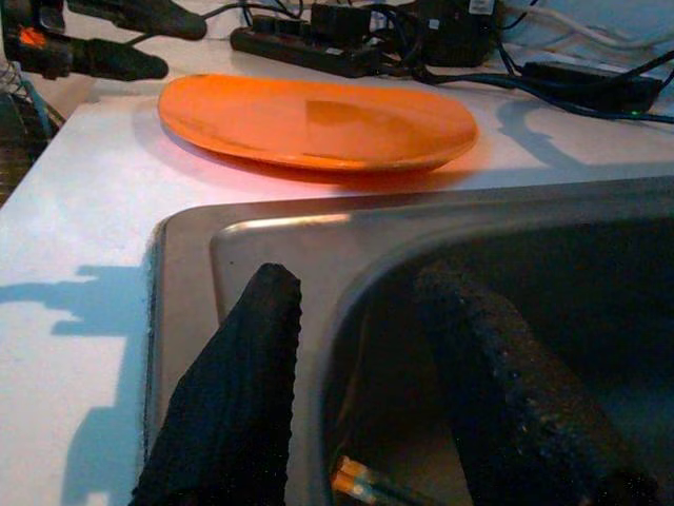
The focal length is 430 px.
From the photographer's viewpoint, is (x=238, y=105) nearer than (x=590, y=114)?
Yes

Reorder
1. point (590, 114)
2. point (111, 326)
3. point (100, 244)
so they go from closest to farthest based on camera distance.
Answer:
point (111, 326) → point (100, 244) → point (590, 114)

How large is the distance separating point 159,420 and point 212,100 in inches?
10.46

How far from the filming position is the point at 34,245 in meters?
0.165

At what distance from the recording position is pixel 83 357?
0.119 metres

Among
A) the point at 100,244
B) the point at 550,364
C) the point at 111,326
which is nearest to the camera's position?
the point at 550,364

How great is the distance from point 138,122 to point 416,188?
0.663ft

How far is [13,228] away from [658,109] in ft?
1.730

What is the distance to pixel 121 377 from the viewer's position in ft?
0.372

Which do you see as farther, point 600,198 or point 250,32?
point 250,32

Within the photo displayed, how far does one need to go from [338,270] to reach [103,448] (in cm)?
9.2

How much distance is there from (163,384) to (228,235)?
7.4cm

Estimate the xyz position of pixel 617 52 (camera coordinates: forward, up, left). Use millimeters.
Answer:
(460, 219, -315)

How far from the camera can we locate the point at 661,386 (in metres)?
0.292

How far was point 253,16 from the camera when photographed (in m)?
0.609

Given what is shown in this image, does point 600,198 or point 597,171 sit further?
point 597,171

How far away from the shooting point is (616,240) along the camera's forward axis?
9.24 inches

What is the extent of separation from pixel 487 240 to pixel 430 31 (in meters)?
0.477

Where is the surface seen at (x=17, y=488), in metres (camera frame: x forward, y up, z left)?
(0.089, -0.050, 0.067)

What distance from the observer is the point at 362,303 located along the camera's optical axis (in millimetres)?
158

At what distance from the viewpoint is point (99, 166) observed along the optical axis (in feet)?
0.760

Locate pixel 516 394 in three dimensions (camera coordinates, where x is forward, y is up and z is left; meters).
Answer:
(0.061, -0.021, -0.027)

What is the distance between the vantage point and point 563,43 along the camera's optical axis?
1.711ft
